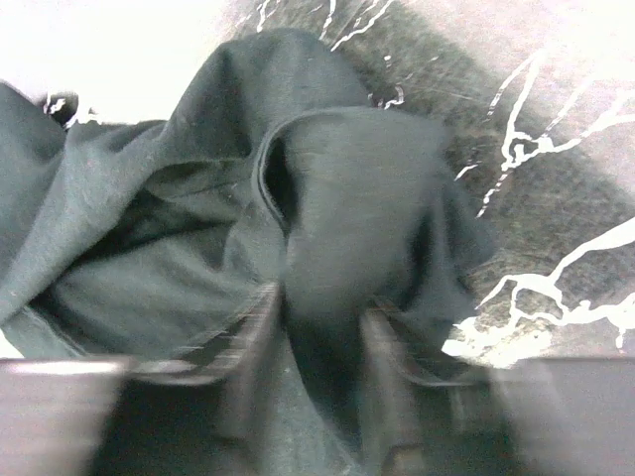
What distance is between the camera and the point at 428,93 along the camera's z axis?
0.490 ft

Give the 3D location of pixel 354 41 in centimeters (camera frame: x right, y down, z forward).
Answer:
(1.3, -8.0, 15.4)

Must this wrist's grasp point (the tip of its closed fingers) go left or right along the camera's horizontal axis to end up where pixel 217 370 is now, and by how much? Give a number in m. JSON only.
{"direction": "left", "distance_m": 0.017}

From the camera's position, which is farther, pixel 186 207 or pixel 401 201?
pixel 186 207

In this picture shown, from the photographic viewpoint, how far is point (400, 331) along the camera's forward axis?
96 mm

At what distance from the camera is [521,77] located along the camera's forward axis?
138 mm

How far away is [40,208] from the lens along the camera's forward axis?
18.1 cm

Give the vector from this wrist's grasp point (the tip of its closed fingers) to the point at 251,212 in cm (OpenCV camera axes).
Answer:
(-2.7, -3.2, 1.3)

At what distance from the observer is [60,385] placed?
0.033m

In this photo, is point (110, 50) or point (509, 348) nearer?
point (509, 348)

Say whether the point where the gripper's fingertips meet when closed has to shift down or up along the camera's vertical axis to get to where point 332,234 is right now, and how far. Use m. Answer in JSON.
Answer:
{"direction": "up", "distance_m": 0.022}

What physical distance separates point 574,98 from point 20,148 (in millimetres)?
245

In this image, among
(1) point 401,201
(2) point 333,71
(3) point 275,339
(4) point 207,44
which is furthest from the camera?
(4) point 207,44

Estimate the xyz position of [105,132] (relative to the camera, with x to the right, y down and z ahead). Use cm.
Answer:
(-9.7, -4.9, 17.3)

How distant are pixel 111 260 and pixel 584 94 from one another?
0.200m

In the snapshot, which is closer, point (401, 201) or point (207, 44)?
point (401, 201)

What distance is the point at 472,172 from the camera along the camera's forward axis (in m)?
0.150

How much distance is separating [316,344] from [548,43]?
5.19 inches

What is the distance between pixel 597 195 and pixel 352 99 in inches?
3.74

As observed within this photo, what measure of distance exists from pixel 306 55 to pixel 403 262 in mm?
89

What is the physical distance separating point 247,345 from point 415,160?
8.2 cm

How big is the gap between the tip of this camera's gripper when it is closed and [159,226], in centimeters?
7.8

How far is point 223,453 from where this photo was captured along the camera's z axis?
6.1 cm

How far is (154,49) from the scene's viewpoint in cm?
18.4

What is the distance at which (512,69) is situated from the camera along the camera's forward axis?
139mm

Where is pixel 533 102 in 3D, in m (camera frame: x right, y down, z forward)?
(0.076, -0.050, 0.139)

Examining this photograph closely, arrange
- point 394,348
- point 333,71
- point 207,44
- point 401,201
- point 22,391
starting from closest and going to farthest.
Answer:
point 22,391 → point 394,348 → point 401,201 → point 333,71 → point 207,44
